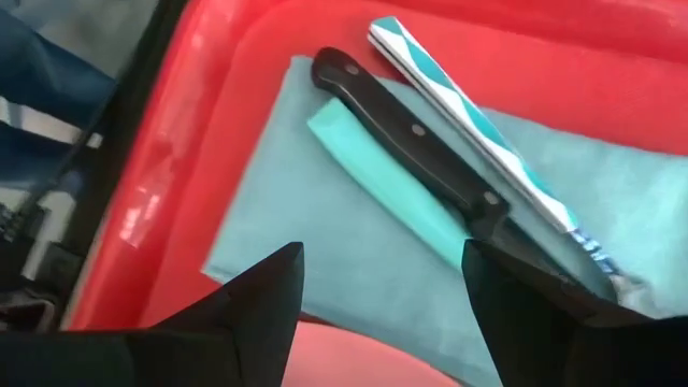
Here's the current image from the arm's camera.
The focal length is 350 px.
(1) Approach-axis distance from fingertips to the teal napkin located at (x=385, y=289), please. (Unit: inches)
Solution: 1.1
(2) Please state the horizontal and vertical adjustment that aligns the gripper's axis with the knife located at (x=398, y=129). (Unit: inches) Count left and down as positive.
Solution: [-0.4, -1.2]
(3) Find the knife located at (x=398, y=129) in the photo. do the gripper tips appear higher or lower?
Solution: lower
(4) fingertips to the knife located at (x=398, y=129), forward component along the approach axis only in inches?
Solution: 2.1
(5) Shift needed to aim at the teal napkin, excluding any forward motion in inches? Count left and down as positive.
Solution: [-0.2, 1.3]
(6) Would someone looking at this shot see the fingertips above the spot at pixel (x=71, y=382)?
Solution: yes
